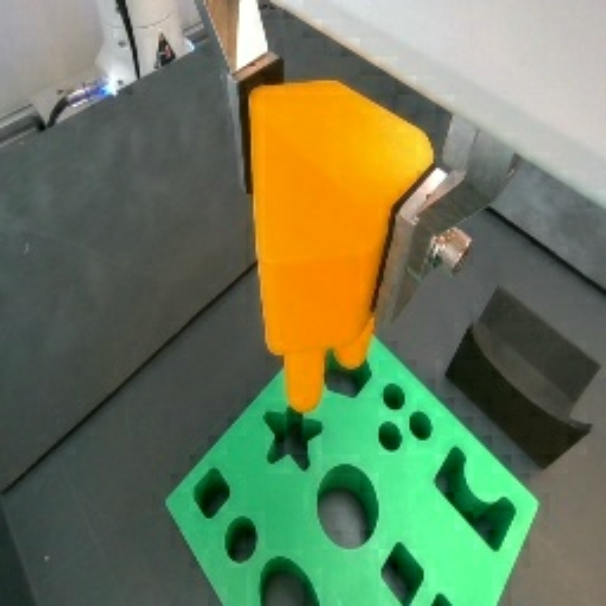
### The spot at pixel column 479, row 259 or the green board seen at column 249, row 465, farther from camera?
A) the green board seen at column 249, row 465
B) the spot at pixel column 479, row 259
B) the spot at pixel column 479, row 259

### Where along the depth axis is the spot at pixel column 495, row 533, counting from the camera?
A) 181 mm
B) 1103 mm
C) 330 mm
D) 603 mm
C) 330 mm

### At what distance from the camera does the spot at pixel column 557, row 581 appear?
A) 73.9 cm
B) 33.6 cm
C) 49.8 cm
B) 33.6 cm

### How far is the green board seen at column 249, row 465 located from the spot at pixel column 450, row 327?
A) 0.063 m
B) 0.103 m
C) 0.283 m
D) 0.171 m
C) 0.283 m

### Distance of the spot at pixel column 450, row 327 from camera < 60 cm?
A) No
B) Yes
B) Yes

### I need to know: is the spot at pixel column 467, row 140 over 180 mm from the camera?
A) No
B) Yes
A) No

